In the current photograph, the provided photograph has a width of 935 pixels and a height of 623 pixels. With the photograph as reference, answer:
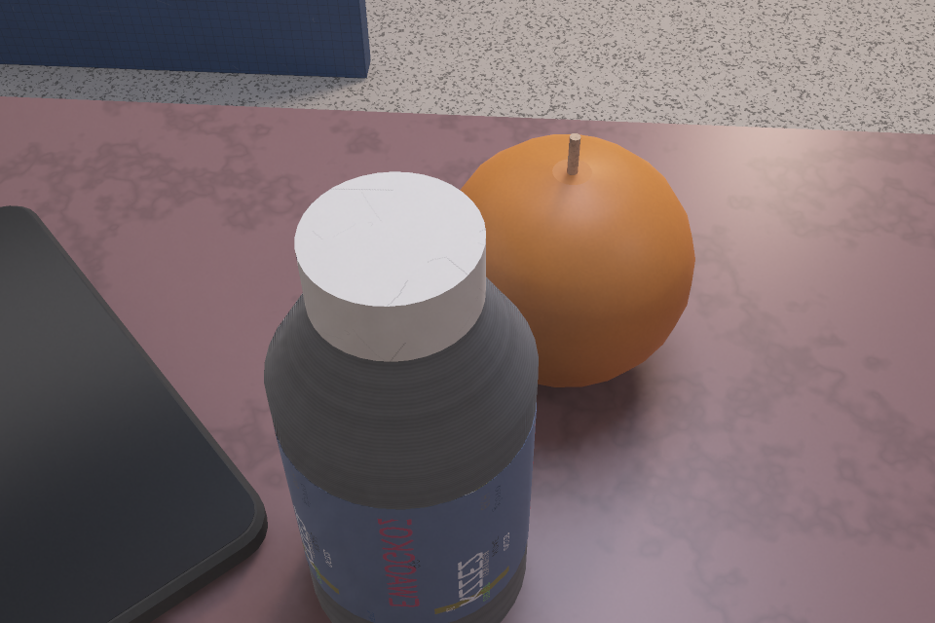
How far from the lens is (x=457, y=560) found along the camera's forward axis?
0.658ft

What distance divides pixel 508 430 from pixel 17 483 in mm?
132

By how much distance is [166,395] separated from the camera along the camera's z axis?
0.27 metres

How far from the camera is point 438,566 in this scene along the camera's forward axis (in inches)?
7.87

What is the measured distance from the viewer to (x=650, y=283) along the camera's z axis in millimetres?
241

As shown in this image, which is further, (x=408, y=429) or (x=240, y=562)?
(x=240, y=562)

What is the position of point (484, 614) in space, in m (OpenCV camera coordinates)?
(0.004, 0.063, 0.224)

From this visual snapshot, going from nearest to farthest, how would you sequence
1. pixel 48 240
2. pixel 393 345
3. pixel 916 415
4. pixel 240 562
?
1. pixel 393 345
2. pixel 240 562
3. pixel 916 415
4. pixel 48 240

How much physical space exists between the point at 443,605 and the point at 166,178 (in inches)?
7.02

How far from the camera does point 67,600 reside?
0.754 ft

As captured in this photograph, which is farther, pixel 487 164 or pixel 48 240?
pixel 48 240

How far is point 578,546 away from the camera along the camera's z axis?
0.809 ft

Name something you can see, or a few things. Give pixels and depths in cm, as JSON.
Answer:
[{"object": "bottle", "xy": [404, 407], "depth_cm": 17.2}]

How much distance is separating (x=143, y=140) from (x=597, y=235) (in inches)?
6.86

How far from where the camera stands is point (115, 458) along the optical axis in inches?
9.99

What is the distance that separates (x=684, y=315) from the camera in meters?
0.29

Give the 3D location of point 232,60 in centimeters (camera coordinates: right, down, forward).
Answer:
(-30.7, -32.7, 140.5)

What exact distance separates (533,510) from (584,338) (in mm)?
44
